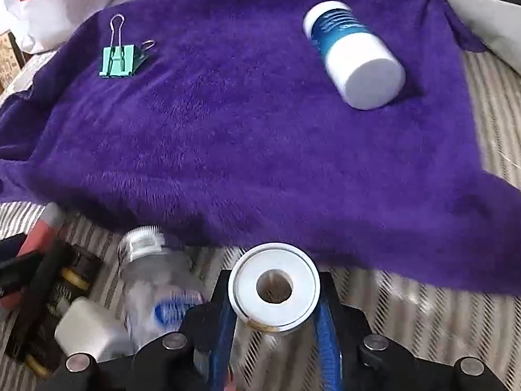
**Question:** What is the camera-relative position of the white roll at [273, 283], in millimeters, with the axes x right, y down, z forward?
**Answer:** (-1, 27, 103)

